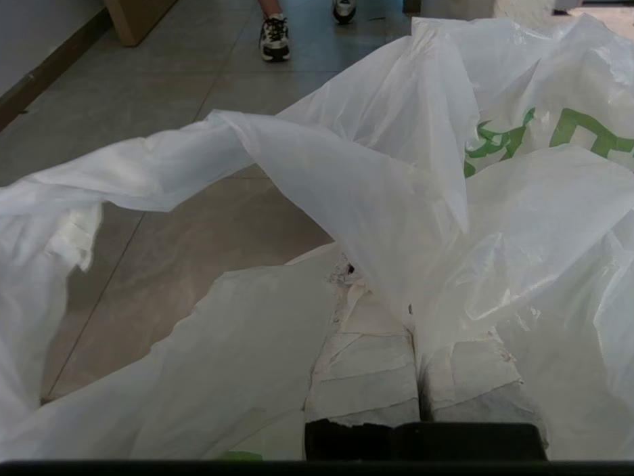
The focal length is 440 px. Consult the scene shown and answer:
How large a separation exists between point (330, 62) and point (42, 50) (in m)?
1.024

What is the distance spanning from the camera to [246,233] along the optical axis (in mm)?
1065

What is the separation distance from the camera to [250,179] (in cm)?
120.4

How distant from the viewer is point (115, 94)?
159.5 cm

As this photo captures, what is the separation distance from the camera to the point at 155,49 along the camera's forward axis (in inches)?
72.18

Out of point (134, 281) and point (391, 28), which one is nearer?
point (134, 281)

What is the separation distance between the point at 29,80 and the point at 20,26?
17.2 cm

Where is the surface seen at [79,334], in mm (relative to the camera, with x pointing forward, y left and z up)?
(908, 466, -191)

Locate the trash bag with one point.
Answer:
(534, 231)

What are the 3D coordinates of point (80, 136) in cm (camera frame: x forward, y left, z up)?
(141.7, 72.2, 31.2)

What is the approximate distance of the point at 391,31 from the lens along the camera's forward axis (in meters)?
1.815

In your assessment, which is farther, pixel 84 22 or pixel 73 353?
pixel 84 22

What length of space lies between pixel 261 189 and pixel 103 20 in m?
1.366

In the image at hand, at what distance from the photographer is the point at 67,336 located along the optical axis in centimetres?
90.7

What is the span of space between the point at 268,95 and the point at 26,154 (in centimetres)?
74.3

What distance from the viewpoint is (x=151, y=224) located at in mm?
1114

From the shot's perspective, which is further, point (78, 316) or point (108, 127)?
point (108, 127)

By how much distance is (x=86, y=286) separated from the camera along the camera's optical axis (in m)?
0.994
